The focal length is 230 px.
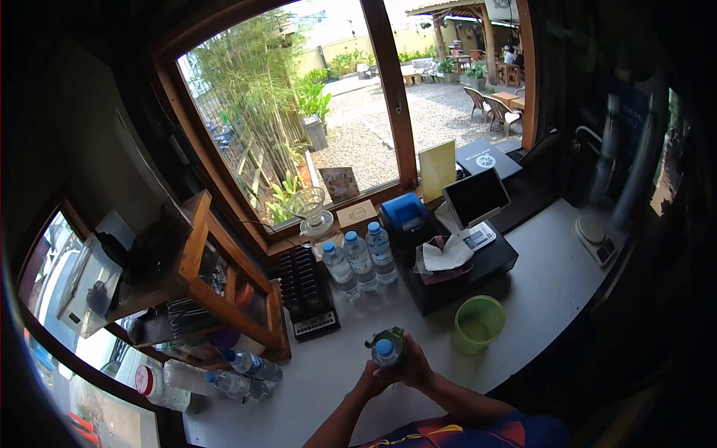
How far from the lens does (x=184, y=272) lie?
323 millimetres

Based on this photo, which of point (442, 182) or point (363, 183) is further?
point (363, 183)

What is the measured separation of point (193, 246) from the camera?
385mm

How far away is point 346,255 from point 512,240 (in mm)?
591

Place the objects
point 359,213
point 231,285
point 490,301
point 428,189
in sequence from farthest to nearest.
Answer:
point 428,189, point 359,213, point 231,285, point 490,301

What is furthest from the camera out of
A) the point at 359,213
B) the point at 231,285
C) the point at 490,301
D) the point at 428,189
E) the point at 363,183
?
the point at 363,183

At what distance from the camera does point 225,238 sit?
22.72 inches

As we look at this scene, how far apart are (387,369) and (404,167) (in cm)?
72.5

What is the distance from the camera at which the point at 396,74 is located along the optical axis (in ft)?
2.081

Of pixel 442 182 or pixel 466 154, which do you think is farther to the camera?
pixel 466 154

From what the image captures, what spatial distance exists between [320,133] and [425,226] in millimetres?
3885

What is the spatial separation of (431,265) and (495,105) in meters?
3.699

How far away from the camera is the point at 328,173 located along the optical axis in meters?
0.942

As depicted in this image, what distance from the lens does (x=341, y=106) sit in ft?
22.195

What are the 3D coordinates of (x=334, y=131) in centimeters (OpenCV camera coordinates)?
(-49.5, -195.3, 495.5)

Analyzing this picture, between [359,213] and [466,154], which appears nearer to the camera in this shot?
[359,213]

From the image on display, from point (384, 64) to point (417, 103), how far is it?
5.277m

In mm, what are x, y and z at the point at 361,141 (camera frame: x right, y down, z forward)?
(107, -1456, 4213)

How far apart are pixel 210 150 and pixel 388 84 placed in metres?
0.619

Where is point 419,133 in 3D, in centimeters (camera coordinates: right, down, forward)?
(115.7, -153.5, 387.4)

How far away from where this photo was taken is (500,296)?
55.1 centimetres

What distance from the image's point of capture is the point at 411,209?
26.33 inches

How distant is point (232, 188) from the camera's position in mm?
734
